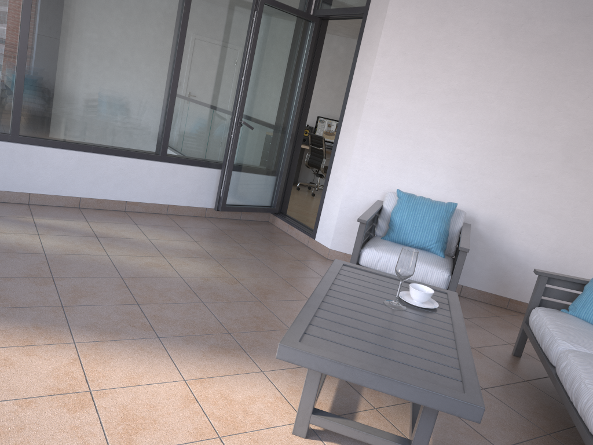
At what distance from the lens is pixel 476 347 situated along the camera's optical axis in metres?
3.41

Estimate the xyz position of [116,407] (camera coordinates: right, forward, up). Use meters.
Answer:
(-0.71, 2.01, -0.72)

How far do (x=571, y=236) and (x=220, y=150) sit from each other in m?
3.26

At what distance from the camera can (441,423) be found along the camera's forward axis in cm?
241

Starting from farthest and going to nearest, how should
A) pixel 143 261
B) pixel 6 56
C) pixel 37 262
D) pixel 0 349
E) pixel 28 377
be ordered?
pixel 6 56
pixel 143 261
pixel 37 262
pixel 0 349
pixel 28 377

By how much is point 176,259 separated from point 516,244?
2.78 metres

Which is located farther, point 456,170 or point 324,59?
point 324,59

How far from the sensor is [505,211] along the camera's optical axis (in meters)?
4.28

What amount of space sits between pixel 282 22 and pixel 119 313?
127 inches

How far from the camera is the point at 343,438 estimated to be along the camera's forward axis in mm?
2135

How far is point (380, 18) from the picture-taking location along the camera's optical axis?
14.1 ft

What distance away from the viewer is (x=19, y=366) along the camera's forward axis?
213 cm

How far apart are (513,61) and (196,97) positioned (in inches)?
110

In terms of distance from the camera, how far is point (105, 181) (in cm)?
460

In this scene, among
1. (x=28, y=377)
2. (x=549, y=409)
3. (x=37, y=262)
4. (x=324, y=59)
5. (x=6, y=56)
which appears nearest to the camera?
(x=28, y=377)

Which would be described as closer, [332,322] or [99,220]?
[332,322]

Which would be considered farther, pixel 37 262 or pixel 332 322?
pixel 37 262

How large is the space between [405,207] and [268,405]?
7.34 feet

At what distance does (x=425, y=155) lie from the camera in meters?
4.35

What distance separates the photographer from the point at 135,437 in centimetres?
187

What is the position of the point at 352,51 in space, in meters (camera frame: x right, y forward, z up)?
(0.98, 9.00, 3.00)

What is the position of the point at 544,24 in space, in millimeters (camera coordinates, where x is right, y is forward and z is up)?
(1919, 3982, 1538)

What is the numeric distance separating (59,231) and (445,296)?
2811 millimetres
